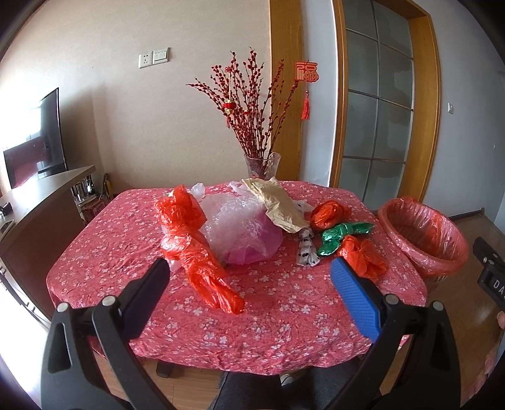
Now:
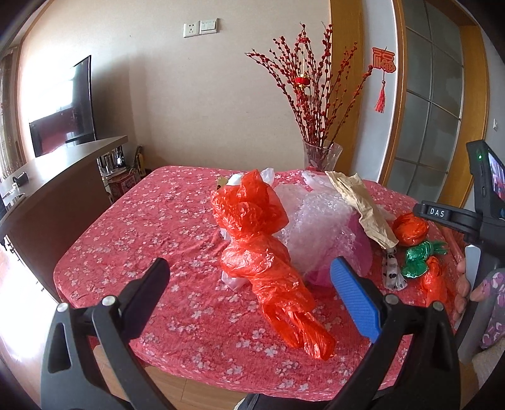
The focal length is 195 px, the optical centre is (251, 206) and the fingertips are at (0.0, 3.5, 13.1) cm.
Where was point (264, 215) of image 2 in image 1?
[189, 215]
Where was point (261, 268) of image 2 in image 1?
[184, 246]
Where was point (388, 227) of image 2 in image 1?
[297, 216]
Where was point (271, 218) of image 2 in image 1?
[195, 217]
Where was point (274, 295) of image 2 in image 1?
[192, 263]
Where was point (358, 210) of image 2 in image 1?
[265, 206]
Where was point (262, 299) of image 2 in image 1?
[187, 270]
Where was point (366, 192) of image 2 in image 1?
[279, 191]
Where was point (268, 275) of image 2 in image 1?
[189, 251]
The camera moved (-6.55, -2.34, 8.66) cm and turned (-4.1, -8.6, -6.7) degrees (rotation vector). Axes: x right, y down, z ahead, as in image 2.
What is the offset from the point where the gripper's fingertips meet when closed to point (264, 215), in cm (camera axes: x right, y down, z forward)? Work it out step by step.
In image 1: (189, 215)
Lens distortion: too large to triangulate
Estimated depth ~ 18.5 cm
Right of the camera = (x - centre x) * depth / focal length = (264 - 251) * 18.5 / 195 = 1.2 cm
Down from the camera = (y - centre y) * depth / focal length = (215 - 206) * 18.5 / 195 = 0.9 cm
From the fingertips = (right, down, depth) - fingertips = (1.2, 0.9, 18.5) - (0.0, 3.5, 13.1) = (1.2, -2.6, 5.4) cm
Would closing now pinch that exact spot? no
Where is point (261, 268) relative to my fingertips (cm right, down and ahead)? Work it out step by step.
In image 1: (184, 246)
Lens distortion: too large to triangulate
Estimated depth ~ 15.6 cm
Right of the camera ~ 0.9 cm
Down from the camera ~ 5.2 cm
From the fingertips = (right, down, depth) - fingertips = (0.9, 5.2, 15.6) - (0.0, 3.5, 13.1) = (0.9, 1.7, 2.5) cm
Would closing now pinch that exact spot? no
